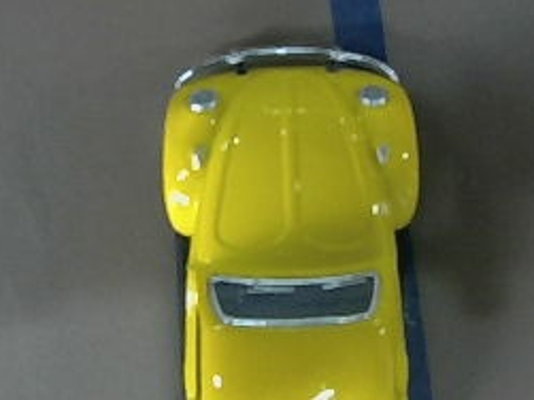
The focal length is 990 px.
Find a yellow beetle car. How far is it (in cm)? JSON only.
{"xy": [288, 143], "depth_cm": 16.1}
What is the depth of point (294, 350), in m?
0.16
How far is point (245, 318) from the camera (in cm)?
15.9
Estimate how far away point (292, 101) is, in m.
0.16
